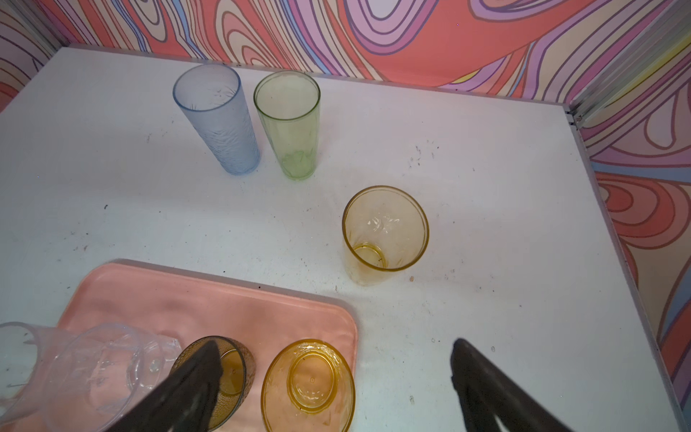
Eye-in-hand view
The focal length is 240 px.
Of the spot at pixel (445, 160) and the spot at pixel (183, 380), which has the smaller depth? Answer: spot at pixel (183, 380)
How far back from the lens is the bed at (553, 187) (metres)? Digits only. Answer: Not visible
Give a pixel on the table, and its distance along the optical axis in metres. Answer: (486, 188), 0.42 m
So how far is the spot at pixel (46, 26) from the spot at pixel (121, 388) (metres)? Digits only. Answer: 0.75
